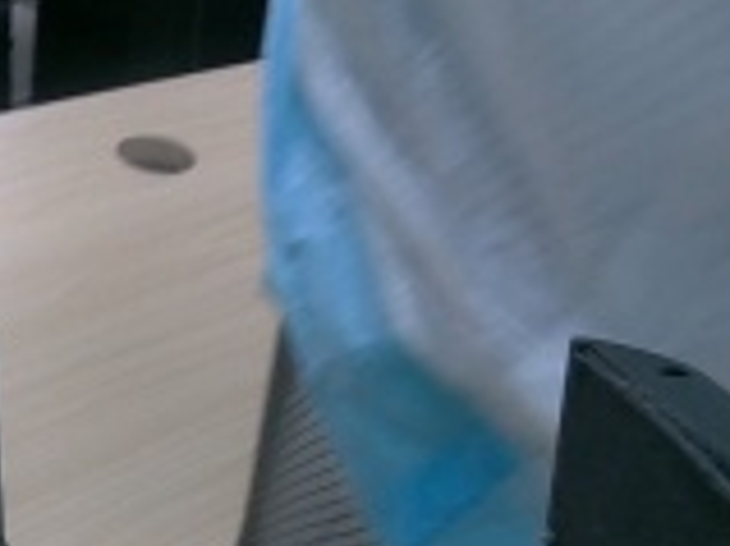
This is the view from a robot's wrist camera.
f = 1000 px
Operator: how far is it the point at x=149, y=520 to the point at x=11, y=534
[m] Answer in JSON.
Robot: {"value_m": 0.053}
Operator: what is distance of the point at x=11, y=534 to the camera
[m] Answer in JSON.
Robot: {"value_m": 0.345}
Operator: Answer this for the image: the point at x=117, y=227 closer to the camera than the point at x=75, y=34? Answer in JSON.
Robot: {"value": true}
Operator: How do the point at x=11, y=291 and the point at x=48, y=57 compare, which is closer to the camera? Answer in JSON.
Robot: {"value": "point at x=11, y=291"}
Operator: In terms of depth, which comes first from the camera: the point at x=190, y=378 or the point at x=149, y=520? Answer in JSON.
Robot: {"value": "point at x=149, y=520"}
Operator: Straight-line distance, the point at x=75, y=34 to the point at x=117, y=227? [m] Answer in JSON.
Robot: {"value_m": 1.328}
